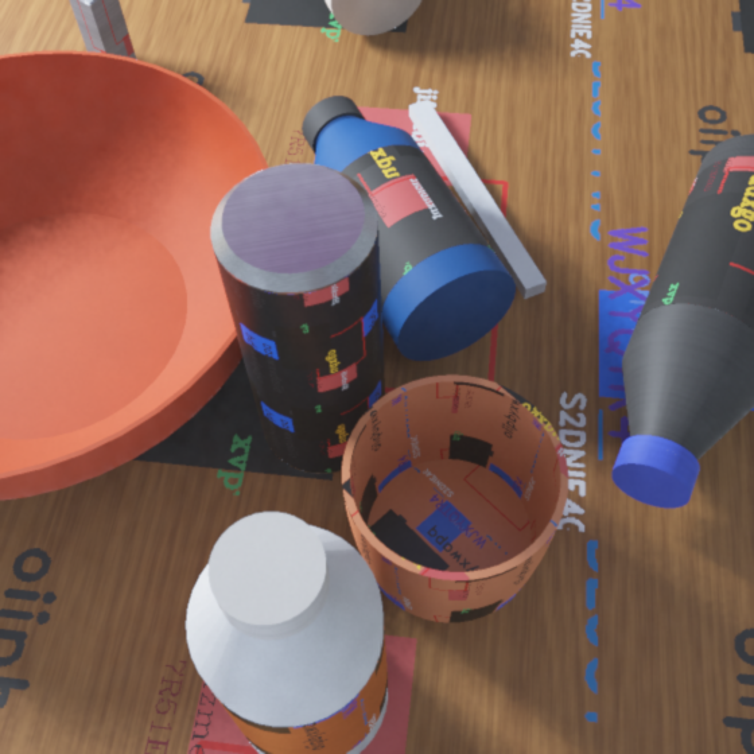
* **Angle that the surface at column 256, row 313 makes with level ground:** 90°
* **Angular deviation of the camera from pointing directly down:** 31°
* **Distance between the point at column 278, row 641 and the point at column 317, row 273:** 10.8 centimeters
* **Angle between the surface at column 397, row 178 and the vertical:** 87°
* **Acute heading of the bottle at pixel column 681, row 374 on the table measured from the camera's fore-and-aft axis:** 28°
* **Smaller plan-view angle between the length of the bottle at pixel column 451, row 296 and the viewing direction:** 23°
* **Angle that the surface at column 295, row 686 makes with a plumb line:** 31°
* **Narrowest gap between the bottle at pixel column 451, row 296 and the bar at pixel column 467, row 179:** 2.0 centimeters
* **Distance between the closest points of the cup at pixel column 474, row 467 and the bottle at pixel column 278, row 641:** 1.2 centimeters
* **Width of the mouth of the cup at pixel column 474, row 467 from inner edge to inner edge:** 7.3 centimeters
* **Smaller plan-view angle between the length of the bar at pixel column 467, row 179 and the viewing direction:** 20°
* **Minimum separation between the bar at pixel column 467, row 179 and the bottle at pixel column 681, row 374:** 4.8 centimeters
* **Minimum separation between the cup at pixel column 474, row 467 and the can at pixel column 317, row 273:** 0.8 centimeters
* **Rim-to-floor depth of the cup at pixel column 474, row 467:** 5.6 centimeters
